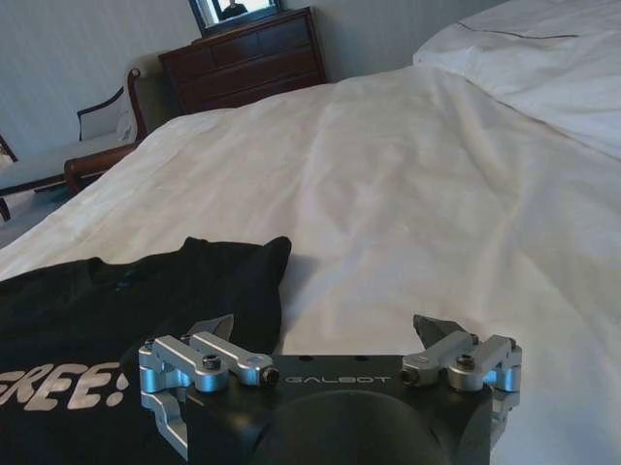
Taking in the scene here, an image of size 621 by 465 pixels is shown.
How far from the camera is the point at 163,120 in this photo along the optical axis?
2993 millimetres

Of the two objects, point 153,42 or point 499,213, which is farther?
point 153,42

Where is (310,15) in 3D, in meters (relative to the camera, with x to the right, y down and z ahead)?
(0.026, -1.483, 2.536)

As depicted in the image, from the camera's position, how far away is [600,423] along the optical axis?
0.219m

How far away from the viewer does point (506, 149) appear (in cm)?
52.8

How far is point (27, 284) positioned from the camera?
1.721ft

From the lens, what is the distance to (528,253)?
34.9cm

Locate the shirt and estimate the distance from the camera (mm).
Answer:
(127, 301), 453 mm

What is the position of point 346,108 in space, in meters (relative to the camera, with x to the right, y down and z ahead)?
(0.099, -0.312, 0.924)

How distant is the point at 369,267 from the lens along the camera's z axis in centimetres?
39.9

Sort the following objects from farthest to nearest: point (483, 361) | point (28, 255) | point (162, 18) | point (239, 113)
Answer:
point (162, 18), point (239, 113), point (28, 255), point (483, 361)

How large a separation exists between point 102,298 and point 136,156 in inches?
31.52

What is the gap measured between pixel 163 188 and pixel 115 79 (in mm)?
3156

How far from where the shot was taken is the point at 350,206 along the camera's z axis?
0.509 m

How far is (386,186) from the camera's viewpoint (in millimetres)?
528

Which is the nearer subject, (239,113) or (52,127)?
(239,113)

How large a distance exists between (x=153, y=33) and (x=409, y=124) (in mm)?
3158

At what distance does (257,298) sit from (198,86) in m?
2.822
